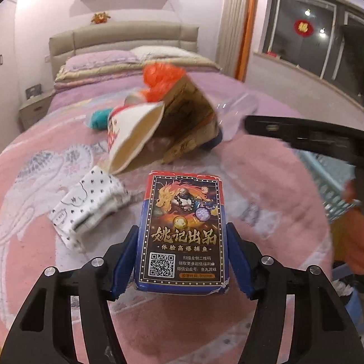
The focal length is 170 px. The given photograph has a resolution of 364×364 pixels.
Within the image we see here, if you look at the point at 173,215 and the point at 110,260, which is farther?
the point at 173,215

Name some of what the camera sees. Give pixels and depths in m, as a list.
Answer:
- crumpled white dotted wrapper [90,204]: 0.153 m
- white paper cup [133,137]: 0.173 m

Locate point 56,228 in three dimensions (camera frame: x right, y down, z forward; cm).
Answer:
(-12.8, 4.7, 13.5)

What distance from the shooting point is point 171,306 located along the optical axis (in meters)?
0.109

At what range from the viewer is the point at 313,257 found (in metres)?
0.138

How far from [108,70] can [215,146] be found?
1.453 metres

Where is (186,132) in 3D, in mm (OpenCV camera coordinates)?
(6, -60, 203)

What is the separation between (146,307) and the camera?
10.6 cm

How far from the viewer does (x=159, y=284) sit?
8.2 cm

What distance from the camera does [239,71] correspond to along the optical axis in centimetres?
199.7

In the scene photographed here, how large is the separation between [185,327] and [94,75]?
5.249 ft

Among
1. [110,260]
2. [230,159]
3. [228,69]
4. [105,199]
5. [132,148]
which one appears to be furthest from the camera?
[228,69]

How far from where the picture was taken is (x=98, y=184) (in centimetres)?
16.9

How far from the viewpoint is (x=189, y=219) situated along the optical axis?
0.357ft

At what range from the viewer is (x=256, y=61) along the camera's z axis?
1745mm

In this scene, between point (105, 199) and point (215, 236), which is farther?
point (105, 199)

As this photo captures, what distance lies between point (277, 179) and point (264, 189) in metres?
0.034

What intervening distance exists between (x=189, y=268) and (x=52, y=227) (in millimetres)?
147
